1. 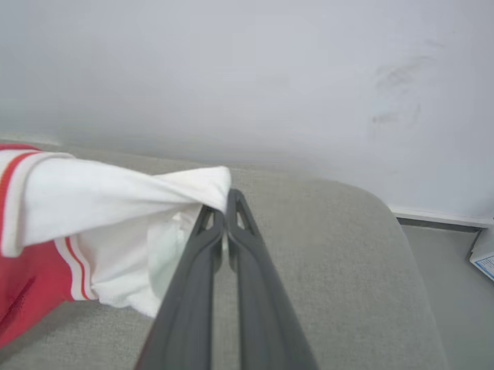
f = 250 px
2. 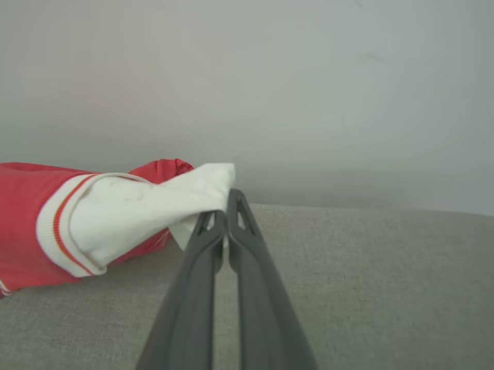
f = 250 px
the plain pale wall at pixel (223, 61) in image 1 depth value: 42.4 cm
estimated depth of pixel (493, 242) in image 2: 24.4 cm
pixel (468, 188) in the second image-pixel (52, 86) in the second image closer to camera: Pixel (52, 86) in the second image
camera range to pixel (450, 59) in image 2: 27.8 cm
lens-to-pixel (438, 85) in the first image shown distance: 46.6 cm
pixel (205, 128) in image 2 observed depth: 33.9 cm
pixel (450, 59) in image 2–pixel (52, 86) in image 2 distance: 46.0 cm
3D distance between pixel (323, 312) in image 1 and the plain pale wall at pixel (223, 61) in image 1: 40.0 cm
